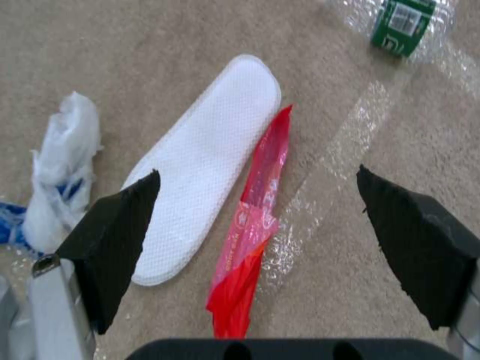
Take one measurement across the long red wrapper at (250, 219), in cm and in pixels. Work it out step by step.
Actual size ≈ 4.9 cm
Edges: (234, 215), (277, 228)
Size in pixels = √((277 − 234)² + (228 − 215)²) = 45 px
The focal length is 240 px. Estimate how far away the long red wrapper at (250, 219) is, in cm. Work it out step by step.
Distance = focal length × actual size ÷ size in pixels = 240 × 4.9 ÷ 45 = 26.1 cm
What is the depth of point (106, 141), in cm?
33.2
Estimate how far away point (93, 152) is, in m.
0.30
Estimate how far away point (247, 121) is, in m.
0.32
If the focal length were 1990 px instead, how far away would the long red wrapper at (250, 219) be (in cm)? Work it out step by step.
Distance = focal length × actual size ÷ size in pixels = 1990 × 4.9 ÷ 45 = 216.7 cm
